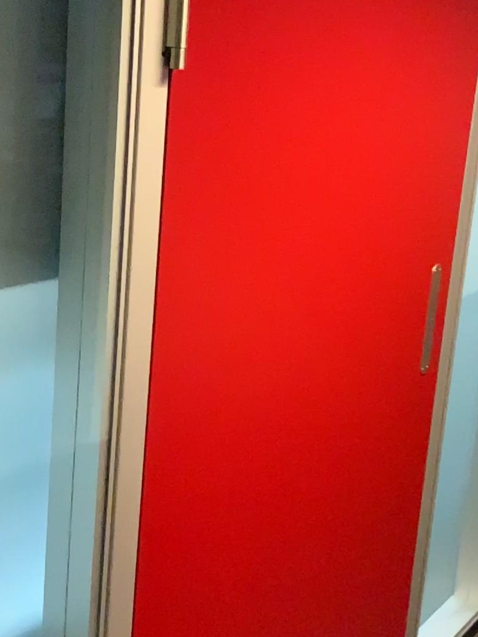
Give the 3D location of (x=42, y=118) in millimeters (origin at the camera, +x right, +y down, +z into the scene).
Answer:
(-236, -240, 1197)

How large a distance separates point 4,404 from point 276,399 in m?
0.49

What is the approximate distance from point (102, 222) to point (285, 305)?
0.43m

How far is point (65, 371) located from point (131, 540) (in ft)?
0.82

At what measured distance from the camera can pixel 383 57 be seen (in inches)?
63.5

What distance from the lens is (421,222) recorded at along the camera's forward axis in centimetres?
187

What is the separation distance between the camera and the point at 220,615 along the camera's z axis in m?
1.60

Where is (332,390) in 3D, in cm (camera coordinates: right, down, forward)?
(16, 12, 174)

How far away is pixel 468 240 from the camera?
220cm

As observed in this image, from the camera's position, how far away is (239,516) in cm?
158

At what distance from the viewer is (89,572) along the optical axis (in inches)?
52.0

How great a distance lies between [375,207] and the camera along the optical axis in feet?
5.60

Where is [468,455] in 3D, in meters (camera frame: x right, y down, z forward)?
(0.60, 0.36, 2.59)

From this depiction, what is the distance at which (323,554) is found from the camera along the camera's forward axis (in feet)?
6.09

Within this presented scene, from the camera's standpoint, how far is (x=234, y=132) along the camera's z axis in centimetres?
133
